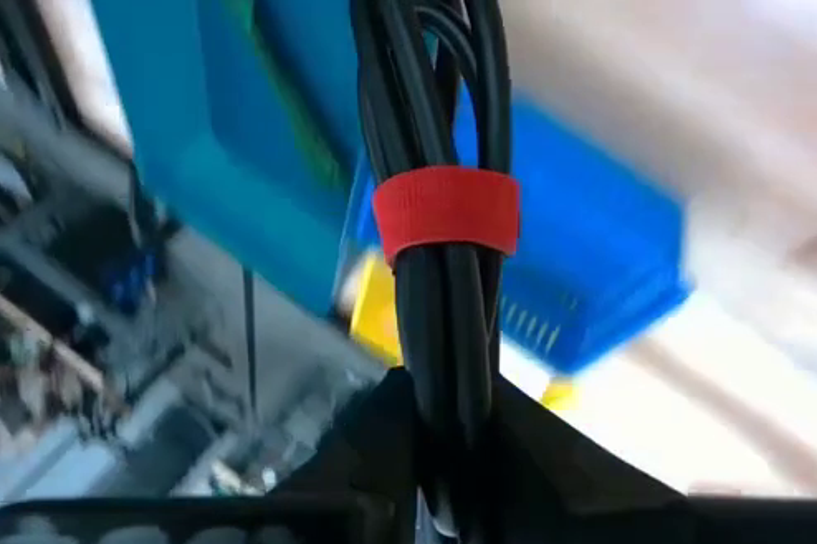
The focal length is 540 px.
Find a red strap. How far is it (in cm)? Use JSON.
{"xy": [447, 204], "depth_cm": 8.5}
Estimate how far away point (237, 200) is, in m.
0.436
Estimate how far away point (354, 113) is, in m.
0.332
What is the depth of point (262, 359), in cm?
355.2
